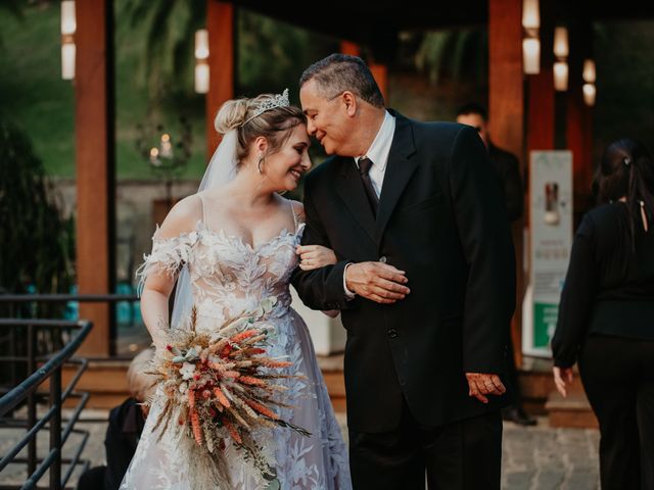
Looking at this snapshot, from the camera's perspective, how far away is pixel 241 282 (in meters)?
4.50

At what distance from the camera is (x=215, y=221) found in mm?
4520

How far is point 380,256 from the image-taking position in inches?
154

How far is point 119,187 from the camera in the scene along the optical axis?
2275cm

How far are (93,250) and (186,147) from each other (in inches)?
279

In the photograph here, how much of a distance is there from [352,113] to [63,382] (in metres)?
5.97

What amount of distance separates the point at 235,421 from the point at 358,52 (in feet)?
38.5

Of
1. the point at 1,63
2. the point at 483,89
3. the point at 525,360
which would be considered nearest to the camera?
the point at 525,360

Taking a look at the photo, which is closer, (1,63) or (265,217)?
(265,217)

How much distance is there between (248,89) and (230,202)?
19.9 meters

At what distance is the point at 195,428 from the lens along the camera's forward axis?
149 inches

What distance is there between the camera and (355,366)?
13.2ft

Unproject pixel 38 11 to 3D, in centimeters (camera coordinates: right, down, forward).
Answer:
(-651, -526, 2628)

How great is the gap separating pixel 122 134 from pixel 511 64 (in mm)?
17326

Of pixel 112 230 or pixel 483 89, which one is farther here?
pixel 483 89

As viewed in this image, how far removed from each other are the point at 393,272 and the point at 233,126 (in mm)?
1128

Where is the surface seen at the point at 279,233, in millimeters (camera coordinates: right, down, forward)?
(-187, -46, 4582)

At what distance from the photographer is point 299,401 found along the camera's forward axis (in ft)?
14.9

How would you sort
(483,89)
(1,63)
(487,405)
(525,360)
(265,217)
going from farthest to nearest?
(1,63) > (483,89) > (525,360) > (265,217) > (487,405)

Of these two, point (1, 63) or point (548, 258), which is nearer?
point (548, 258)

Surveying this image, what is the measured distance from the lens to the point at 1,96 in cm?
2597

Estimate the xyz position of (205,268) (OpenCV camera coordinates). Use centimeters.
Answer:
(-47, 9, 448)

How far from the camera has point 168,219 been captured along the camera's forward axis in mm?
4512
